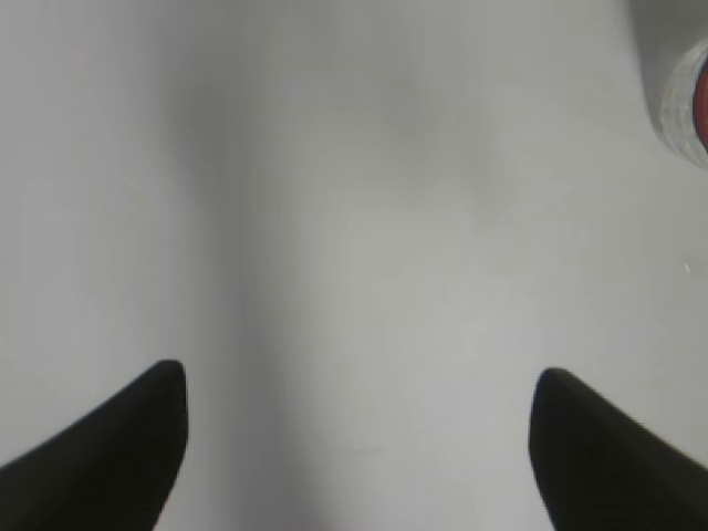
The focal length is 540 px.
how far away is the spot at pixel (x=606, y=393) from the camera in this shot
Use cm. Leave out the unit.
27.9
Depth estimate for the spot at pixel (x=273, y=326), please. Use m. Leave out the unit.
0.315
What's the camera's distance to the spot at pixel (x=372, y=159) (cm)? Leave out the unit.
29.2
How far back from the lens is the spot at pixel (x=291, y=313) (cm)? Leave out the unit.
31.2
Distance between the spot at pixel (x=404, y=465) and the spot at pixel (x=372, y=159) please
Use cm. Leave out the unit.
17.1
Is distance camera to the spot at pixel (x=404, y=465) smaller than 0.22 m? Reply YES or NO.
NO
